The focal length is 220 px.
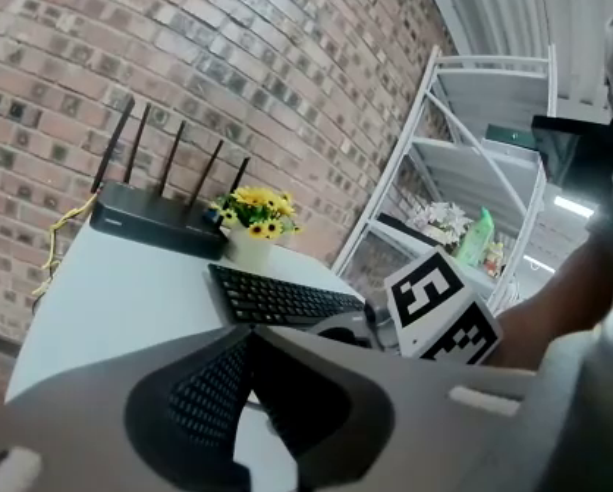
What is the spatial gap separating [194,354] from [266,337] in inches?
1.49

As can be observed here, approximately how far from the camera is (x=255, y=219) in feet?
1.370

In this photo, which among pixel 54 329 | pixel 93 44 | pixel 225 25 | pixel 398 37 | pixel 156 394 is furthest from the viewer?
pixel 398 37

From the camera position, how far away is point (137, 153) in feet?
1.312

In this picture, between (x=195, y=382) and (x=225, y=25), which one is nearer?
(x=195, y=382)

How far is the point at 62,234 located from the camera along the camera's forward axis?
34.5cm

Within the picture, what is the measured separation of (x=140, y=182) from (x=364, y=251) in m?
1.068

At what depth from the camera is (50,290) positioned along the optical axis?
119 millimetres

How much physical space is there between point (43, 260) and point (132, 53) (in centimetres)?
60.2

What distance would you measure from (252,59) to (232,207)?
43.0 cm

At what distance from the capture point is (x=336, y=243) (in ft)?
3.344

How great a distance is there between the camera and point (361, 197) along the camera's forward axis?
3.245ft

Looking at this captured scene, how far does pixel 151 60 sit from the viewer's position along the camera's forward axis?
32.0 centimetres

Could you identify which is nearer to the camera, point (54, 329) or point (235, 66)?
point (54, 329)

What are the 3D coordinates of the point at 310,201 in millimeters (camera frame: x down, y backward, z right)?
(-161, -814, 16)

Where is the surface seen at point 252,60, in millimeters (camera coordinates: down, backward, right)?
(-500, -467, -119)

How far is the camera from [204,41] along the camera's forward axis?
1.214 ft

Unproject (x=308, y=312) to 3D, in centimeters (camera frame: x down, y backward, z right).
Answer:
(10.9, -37.1, 0.6)

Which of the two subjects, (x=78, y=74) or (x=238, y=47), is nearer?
(x=78, y=74)

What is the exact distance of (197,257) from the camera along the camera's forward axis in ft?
1.197

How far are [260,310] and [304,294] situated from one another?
150 millimetres

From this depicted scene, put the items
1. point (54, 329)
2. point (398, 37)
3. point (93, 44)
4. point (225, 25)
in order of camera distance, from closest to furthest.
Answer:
point (54, 329), point (93, 44), point (225, 25), point (398, 37)

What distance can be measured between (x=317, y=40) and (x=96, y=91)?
665mm
